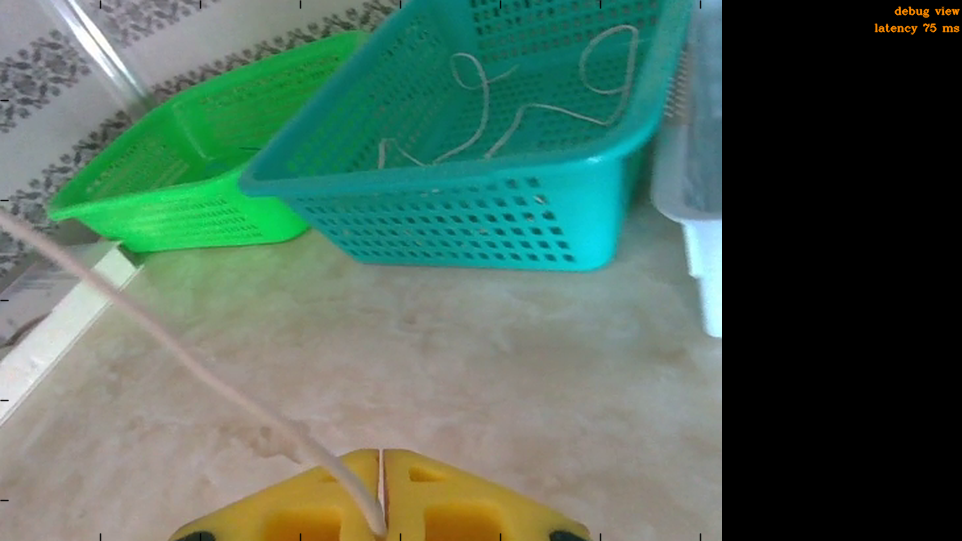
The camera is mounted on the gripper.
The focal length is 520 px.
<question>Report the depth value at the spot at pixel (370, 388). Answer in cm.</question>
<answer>Somewhere near 31.2 cm.</answer>
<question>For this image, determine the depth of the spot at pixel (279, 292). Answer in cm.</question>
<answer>Approximately 43.3 cm.</answer>
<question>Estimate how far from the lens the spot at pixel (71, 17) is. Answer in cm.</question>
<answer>Roughly 76.5 cm.</answer>
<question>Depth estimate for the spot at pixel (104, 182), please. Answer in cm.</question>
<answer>I'd estimate 65.1 cm.</answer>
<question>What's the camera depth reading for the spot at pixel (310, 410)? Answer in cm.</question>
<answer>32.2 cm.</answer>
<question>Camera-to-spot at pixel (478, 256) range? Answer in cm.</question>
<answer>Approximately 32.3 cm.</answer>
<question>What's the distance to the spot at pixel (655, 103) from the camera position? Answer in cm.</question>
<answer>The camera is 21.2 cm from the spot at pixel (655, 103).</answer>
